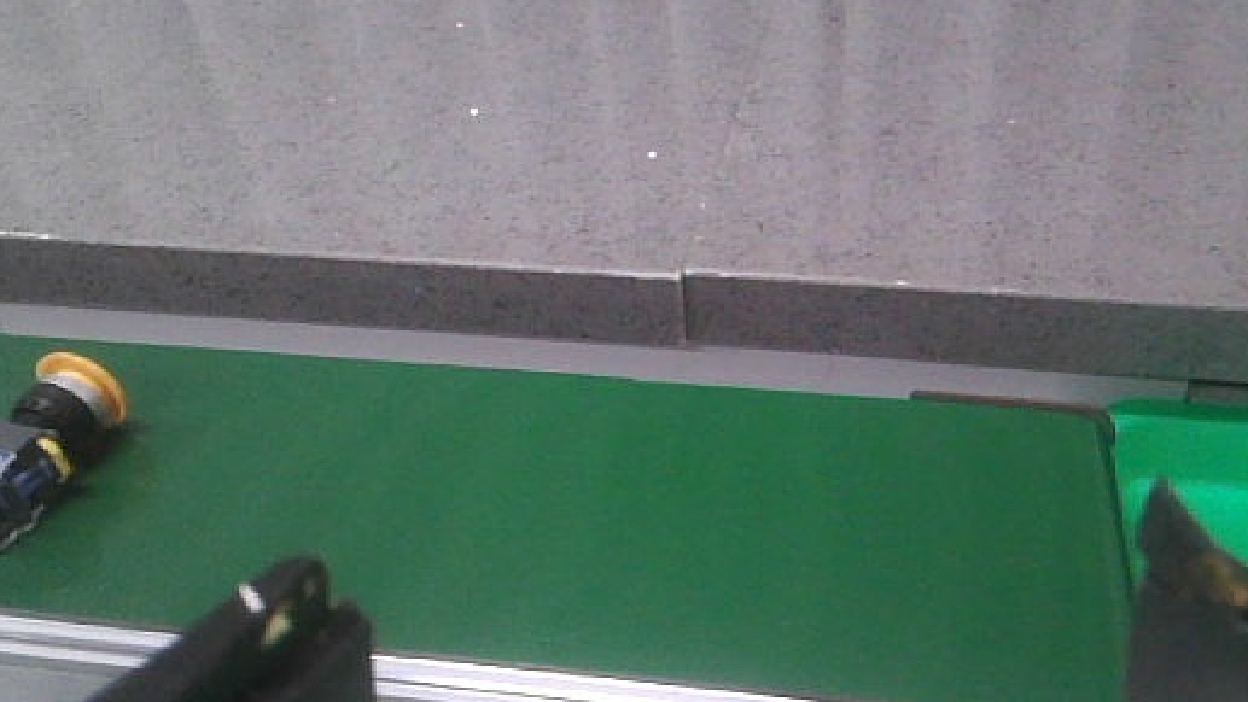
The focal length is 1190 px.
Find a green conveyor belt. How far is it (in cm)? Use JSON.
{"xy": [908, 553], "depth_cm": 41.8}
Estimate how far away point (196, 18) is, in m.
0.790
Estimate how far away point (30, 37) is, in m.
0.768
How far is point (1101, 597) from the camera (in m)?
0.401
